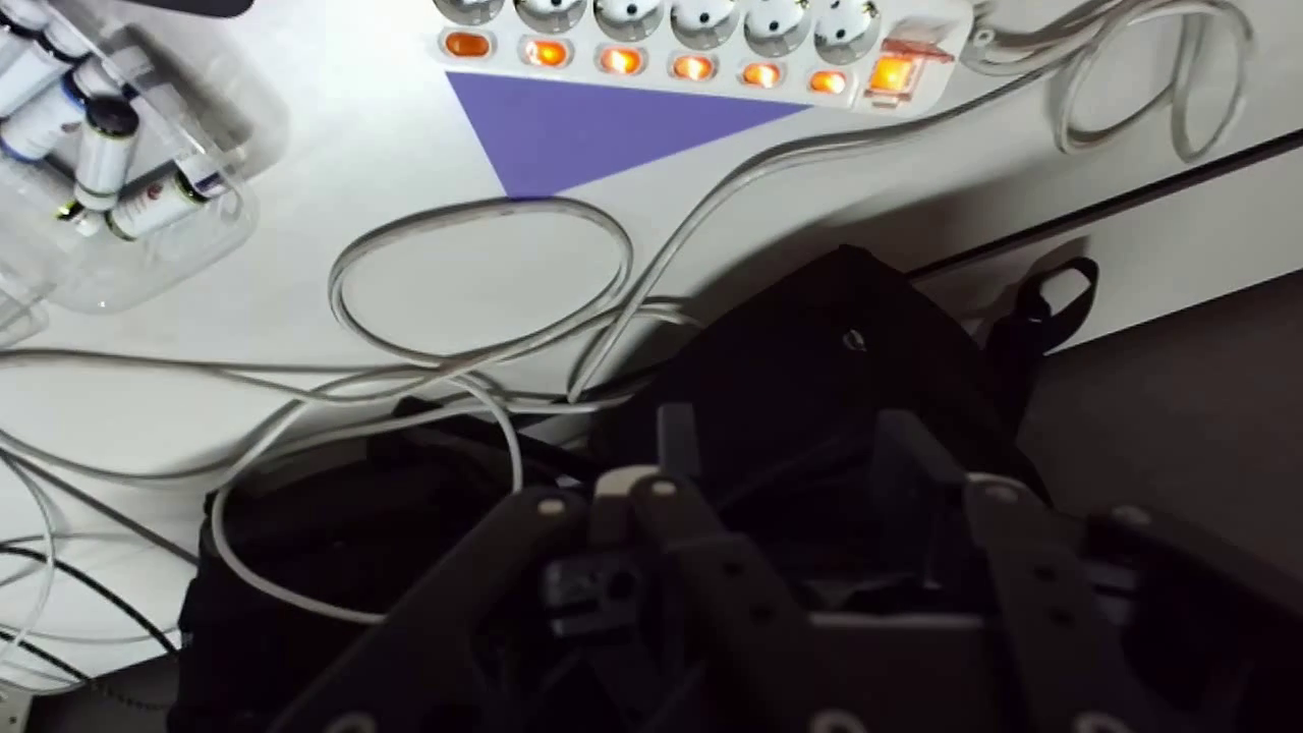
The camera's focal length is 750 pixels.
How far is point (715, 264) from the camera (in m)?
0.58
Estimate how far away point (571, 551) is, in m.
0.12
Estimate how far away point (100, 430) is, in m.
0.61
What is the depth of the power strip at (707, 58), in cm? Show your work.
Physical size: about 29.6 cm
Edges: (442, 58), (956, 58)
Size in pixels = 956 - 442 = 514 px
Distance = focal length * physical size / size in pixels = 750 * 29.6 / 514 = 43.2 cm
